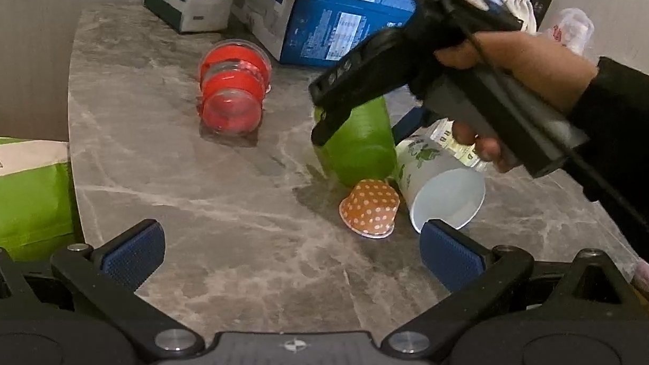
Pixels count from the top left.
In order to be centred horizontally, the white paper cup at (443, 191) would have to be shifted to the left.
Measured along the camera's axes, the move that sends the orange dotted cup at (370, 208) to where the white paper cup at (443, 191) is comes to 61 millimetres right, 11 millimetres up and 2 millimetres forward.
